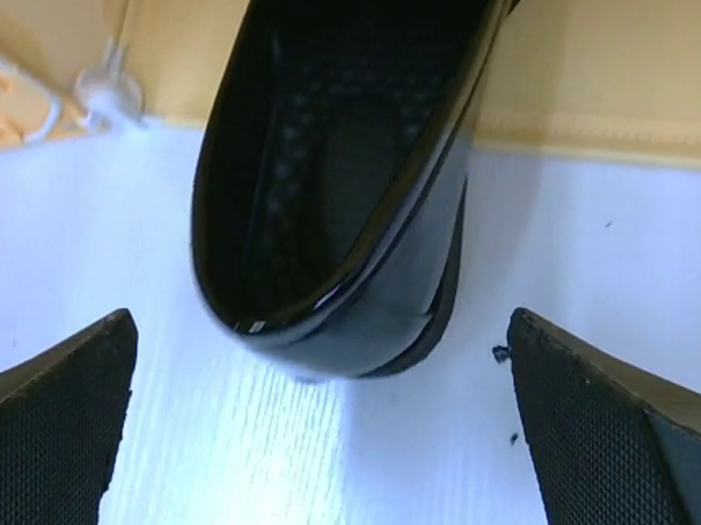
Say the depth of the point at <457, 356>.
roughly 23.0 centimeters
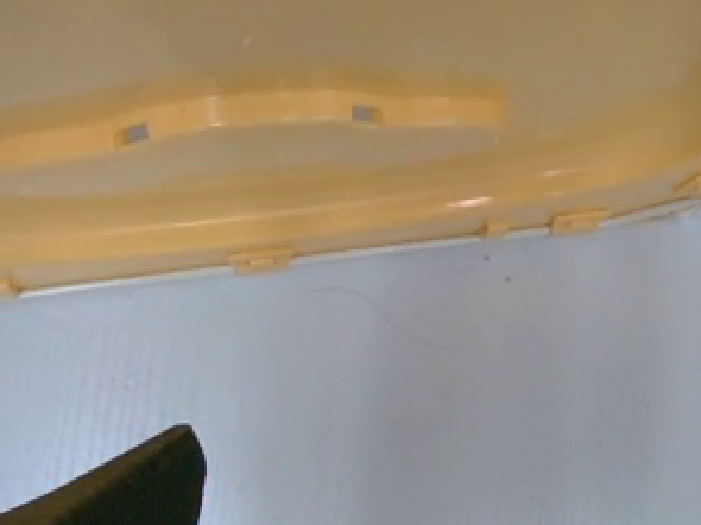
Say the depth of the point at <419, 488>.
roughly 35.3 centimeters
